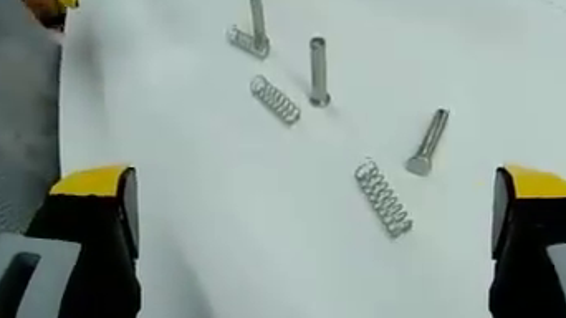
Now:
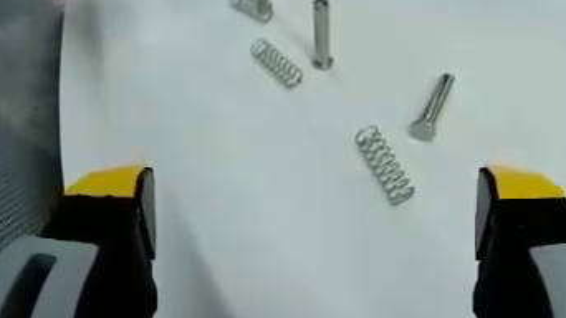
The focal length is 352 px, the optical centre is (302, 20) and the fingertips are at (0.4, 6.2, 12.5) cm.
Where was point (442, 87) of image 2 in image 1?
[437, 122]
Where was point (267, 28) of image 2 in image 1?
[264, 65]
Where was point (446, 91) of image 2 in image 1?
[441, 126]
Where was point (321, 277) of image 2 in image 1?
[321, 308]
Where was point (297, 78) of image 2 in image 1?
[295, 115]
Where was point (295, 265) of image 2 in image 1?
[295, 297]
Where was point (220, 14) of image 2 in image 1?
[218, 49]
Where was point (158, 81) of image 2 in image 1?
[157, 116]
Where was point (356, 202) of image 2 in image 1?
[355, 237]
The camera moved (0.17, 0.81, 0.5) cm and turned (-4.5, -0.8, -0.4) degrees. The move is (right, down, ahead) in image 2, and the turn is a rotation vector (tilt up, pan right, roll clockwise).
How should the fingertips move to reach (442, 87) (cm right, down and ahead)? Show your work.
Same point in image 1: (437, 122)
Lens distortion: too large to triangulate
Depth by eye ≈ 24.0 cm
Right of the camera ≈ 10.2 cm
Down from the camera ≈ 4.9 cm
From the fingertips = (right, down, depth) - fingertips = (10.2, 4.9, 24.0) - (0.4, 6.2, 12.5) = (9.8, -1.3, 11.5) cm
Between the fingers? no
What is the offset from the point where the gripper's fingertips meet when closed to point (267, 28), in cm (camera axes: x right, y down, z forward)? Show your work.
Same point in image 1: (264, 65)
Lens distortion: small
With the camera's turn undone = (264, 65) rotated by (4.5, 0.8, 0.4) degrees = (269, 37)
Parallax in y = 37 - 28 = 9 px, too small to triangulate
Depth by eye ≈ 32.8 cm
Right of the camera = (x - centre x) * depth / focal length = (267 - 302) * 32.8 / 352 = -3.3 cm
Down from the camera = (y - centre y) * depth / focal length = (28 - 20) * 32.8 / 352 = 0.7 cm
From the fingertips = (right, down, depth) - fingertips = (-3.3, 0.7, 32.8) - (0.4, 6.2, 12.5) = (-3.7, -5.5, 20.3) cm
Between the fingers? no
